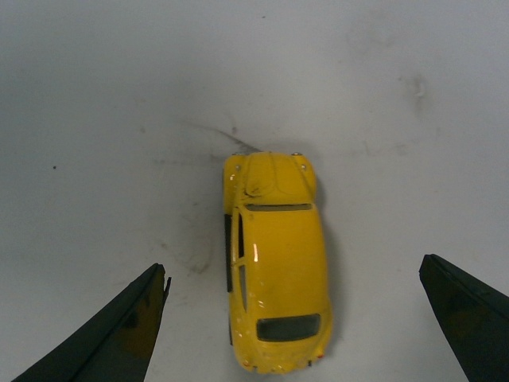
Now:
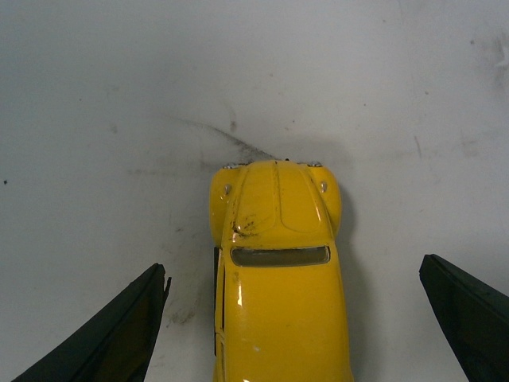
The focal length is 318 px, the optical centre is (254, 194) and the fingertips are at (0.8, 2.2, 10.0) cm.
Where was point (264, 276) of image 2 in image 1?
[269, 219]
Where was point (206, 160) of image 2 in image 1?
[214, 154]
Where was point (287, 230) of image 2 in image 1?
[281, 193]
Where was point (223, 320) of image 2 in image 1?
[242, 249]
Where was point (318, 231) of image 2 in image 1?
[302, 194]
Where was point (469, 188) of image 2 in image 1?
[402, 177]
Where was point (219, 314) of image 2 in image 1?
[237, 248]
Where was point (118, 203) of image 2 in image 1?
[147, 184]
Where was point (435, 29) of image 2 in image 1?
[375, 69]
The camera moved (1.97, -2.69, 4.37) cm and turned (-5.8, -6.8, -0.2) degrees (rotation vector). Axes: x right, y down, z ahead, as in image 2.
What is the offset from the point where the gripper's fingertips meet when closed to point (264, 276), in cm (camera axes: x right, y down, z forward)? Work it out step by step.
Same point in image 1: (269, 219)
Lens distortion: small
Corrected for the turn = (269, 219) rotated by (5.8, 6.8, 0.2) degrees = (307, 187)
Disparity in y = 187 - 276 = -89 px
Pixels from centre = 187 - 194 = -7 px
Depth = (focal length × move down - pixels from centre × move ahead) / disparity = (318 × (-2.69) - (-7) × 4.37) / (-89) = (-855.42 - (-30.59)) / (-89) = -824.83 / (-89) = 9.3 cm
Right of the camera = (x - centre x) × depth / focal length = (264 - 254) × 9.3 / 318 = 0.3 cm
Down from the camera = (y - centre y) × depth / focal length = (276 - 194) × 9.3 / 318 = 2.4 cm
Offset = (right, down, depth) - fingertips = (0.3, 2.4, 9.3) - (0.8, 2.2, 10.0) = (-0.5, 0.2, -0.7) cm
Would the fingertips close on that exact spot? yes
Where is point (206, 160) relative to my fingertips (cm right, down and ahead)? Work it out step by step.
Same point in image 1: (214, 154)
Lens distortion: small
Corrected for the turn = (214, 154) rotated by (5.8, 6.8, 0.2) degrees = (252, 121)
Disparity in x = 252 - 206 = 46 px
Pixels from centre = 252 - 254 = -2 px
Depth = (focal length × move right - pixels from centre × move ahead) / disparity = (318 × 1.97 - (-2) × 4.37) / 46 = (626.46 - (-8.74)) / 46 = 635.2 / 46 = 13.8 cm
Right of the camera = (x - centre x) × depth / focal length = (206 - 254) × 13.8 / 318 = -2.1 cm
Down from the camera = (y - centre y) × depth / focal length = (160 - 194) × 13.8 / 318 = -1.5 cm
Offset = (right, down, depth) - fingertips = (-2.1, -1.5, 13.8) - (0.8, 2.2, 10.0) = (-2.9, -3.7, 3.8) cm
Would the fingertips close on that exact spot? no
